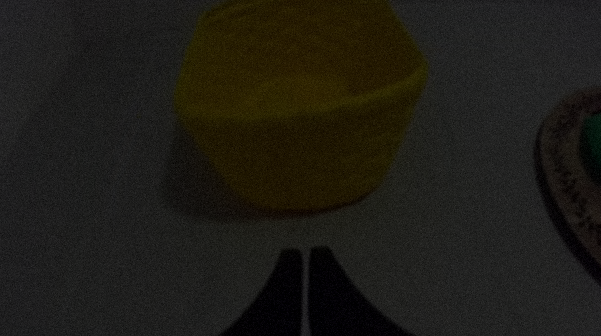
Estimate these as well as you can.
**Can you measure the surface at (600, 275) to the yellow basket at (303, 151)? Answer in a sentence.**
The direct distance between the surface at (600, 275) and the yellow basket at (303, 151) works out to 26.6 centimeters.

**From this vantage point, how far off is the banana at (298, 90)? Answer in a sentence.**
The depth of the banana at (298, 90) is 48.6 centimeters.

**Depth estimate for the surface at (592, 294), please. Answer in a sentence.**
In this image, the depth of the surface at (592, 294) is roughly 26.6 centimeters.

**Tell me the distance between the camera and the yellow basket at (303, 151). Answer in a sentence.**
The yellow basket at (303, 151) sits 29.6 centimeters from the camera.

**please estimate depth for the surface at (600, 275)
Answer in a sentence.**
The range from the camera to the surface at (600, 275) is 27.8 centimeters.

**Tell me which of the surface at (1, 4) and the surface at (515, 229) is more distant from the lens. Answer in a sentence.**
Of the surface at (1, 4) and the surface at (515, 229), the one sitting further away is the surface at (1, 4).

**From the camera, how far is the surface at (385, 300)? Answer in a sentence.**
In camera coordinates, the surface at (385, 300) has a depth of 29.9 centimeters.

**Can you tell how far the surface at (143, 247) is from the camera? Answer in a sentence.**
The surface at (143, 247) lies at roughly 36.9 centimeters from the camera.

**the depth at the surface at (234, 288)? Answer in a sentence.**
The camera's distance to the surface at (234, 288) comes out to 32.6 centimeters.

